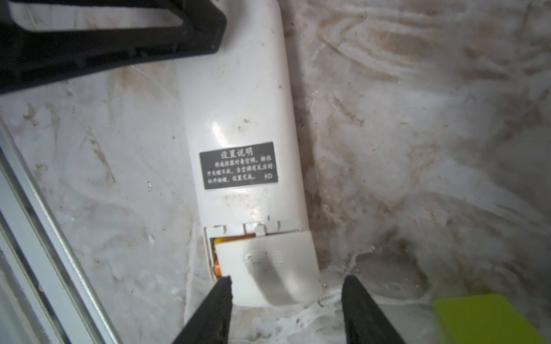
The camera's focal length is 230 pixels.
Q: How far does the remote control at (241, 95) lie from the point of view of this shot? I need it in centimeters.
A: 10.2 cm
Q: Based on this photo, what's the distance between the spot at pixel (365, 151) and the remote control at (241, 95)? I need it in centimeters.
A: 6.3 cm
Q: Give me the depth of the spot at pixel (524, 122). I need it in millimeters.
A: 91 mm
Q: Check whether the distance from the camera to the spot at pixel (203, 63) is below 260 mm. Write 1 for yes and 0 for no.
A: 1
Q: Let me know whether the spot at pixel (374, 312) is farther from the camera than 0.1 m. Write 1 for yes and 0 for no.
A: 0
